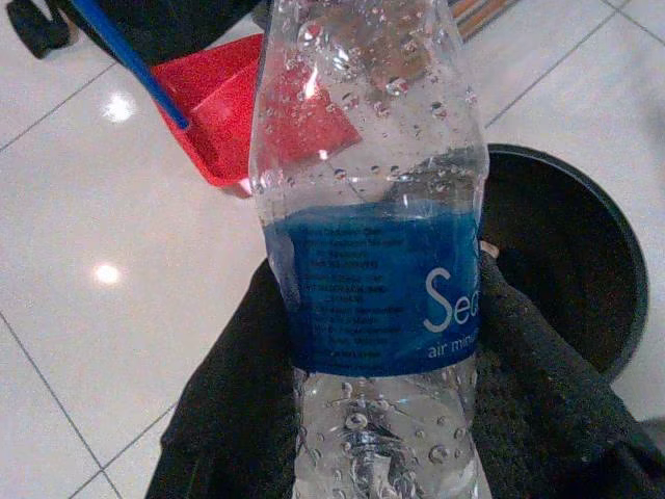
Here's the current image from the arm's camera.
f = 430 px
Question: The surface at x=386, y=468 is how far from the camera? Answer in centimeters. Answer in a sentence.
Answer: The surface at x=386, y=468 sits 7.7 cm from the camera.

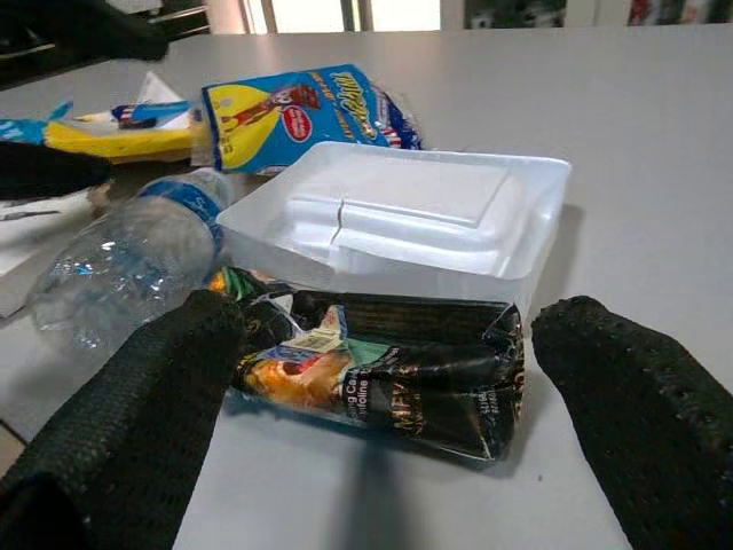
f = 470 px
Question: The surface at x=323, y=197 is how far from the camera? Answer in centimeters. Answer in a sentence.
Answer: The surface at x=323, y=197 sits 22.1 cm from the camera.

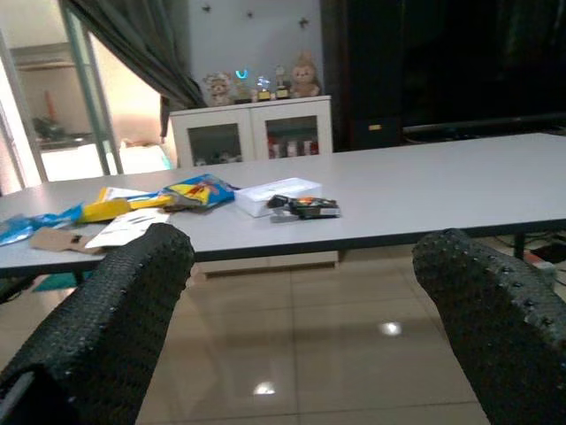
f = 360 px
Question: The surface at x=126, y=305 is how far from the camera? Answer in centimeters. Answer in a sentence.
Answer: The surface at x=126, y=305 sits 6.5 cm from the camera.

